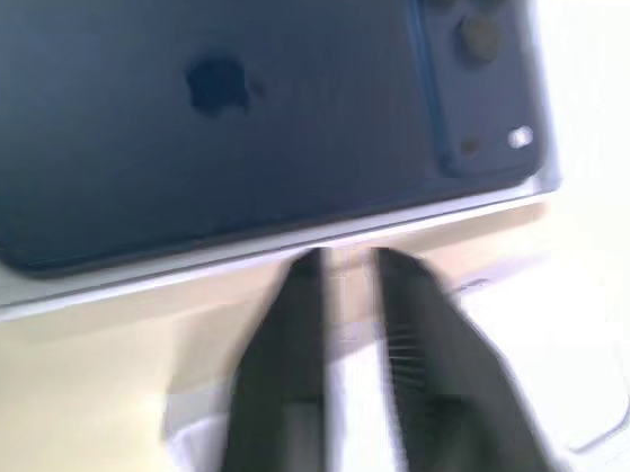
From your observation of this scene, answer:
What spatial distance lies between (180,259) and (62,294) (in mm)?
32

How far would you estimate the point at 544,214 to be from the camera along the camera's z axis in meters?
0.188

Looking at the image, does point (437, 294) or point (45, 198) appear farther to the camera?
point (45, 198)

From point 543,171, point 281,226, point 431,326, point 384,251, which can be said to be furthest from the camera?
point 543,171

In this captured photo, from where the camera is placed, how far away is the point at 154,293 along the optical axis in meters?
0.127

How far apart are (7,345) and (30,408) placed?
1.9 cm

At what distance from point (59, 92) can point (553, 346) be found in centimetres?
19.7

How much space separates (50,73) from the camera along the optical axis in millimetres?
109

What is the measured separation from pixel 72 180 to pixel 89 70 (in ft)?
0.094

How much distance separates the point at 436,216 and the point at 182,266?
0.294 ft

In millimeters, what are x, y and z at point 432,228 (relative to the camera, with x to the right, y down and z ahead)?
(42, -3, 160)

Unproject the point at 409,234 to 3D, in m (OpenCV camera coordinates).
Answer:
(0.033, 0.000, 0.155)

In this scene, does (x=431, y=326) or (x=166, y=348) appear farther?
(x=166, y=348)

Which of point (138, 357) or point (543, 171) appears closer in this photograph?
point (138, 357)

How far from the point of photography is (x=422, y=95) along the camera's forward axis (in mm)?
156

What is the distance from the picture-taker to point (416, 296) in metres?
0.074

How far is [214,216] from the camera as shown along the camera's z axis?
0.124 metres

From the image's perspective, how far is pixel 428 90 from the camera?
15.7 centimetres

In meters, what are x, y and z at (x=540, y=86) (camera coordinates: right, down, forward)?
(0.094, -0.062, 0.183)

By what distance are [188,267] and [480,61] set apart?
0.129m

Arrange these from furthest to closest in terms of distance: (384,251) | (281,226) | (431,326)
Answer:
(281,226), (384,251), (431,326)

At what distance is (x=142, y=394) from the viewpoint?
0.128 m

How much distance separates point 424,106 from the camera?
0.512ft
